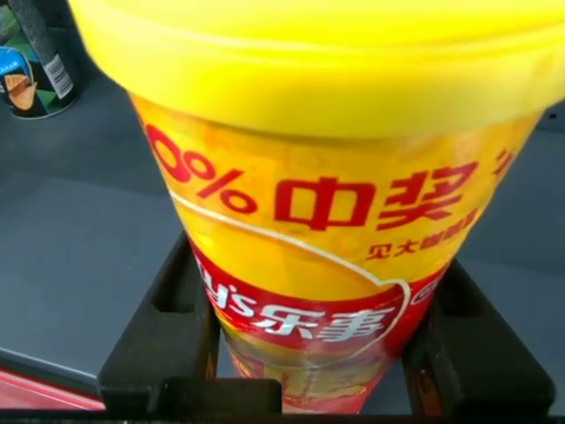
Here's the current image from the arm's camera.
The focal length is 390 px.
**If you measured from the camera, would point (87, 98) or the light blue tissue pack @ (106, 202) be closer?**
This photo doesn't show any light blue tissue pack.

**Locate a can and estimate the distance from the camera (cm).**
(308, 236), 5.3 cm

